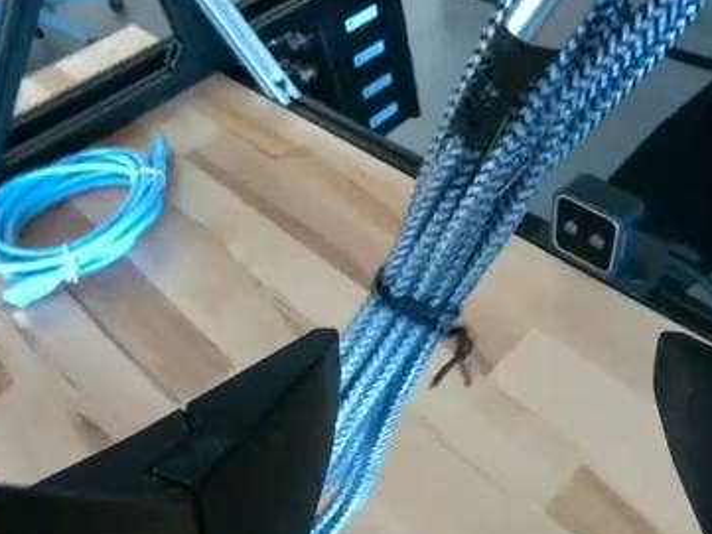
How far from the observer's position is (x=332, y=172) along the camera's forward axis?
51.4 centimetres

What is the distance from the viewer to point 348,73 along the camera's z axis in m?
0.77

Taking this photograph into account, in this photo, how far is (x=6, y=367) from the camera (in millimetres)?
445

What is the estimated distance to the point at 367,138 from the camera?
21.09 inches

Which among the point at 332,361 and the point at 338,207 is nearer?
the point at 332,361

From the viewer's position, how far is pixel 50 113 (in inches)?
24.97

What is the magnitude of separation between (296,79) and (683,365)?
2.245 ft

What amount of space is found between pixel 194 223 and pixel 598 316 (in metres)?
0.31

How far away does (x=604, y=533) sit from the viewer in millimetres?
280

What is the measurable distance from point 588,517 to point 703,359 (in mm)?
232

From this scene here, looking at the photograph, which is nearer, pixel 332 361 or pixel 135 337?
pixel 332 361

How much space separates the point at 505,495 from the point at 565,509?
0.03m

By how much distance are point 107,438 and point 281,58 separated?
464 mm

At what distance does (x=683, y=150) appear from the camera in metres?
0.79

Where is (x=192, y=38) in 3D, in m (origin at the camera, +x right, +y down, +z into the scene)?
(-0.153, -0.219, 0.635)

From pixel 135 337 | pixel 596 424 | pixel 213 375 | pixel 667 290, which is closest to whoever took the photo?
pixel 596 424

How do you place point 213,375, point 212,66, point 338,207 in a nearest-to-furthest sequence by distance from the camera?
point 213,375 < point 338,207 < point 212,66

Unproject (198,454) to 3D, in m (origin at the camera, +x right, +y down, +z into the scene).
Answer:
(-0.016, 0.019, 0.068)

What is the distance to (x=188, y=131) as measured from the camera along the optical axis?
603 mm

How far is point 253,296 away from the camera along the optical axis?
438 mm

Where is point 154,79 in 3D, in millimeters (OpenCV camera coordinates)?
(-190, -180, 645)

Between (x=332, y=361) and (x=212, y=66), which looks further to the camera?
(x=212, y=66)

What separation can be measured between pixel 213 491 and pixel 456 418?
290 mm
